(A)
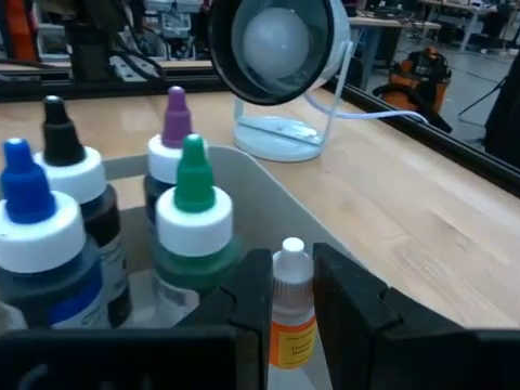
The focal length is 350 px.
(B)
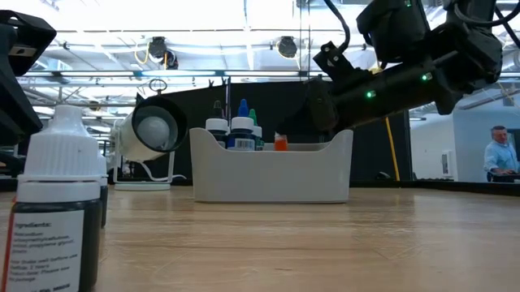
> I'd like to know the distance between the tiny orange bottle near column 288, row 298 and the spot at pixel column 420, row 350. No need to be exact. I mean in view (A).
6 cm
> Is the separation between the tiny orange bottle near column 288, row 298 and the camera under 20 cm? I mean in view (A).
Yes
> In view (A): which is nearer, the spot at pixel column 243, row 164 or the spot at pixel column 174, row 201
The spot at pixel column 174, row 201
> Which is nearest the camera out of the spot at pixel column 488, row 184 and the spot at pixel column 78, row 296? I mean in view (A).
The spot at pixel column 78, row 296
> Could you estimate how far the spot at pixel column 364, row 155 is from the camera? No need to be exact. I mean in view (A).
41 cm
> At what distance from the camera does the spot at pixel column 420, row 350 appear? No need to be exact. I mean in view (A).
5 cm
